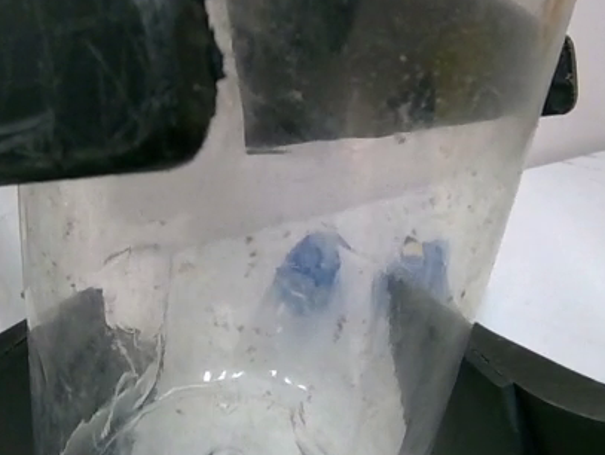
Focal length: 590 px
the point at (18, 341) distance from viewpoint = 0.101 meters
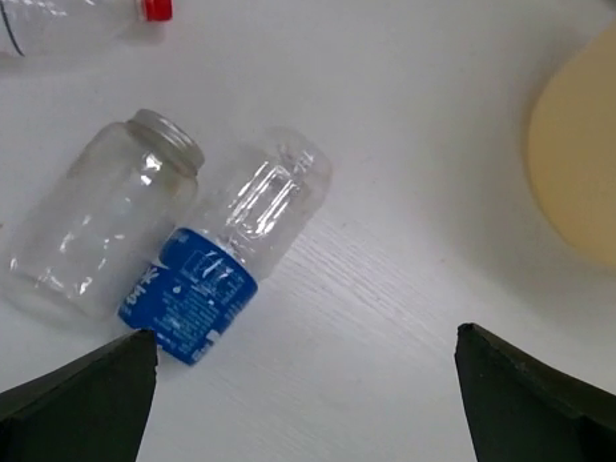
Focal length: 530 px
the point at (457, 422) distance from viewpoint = 0.408 meters
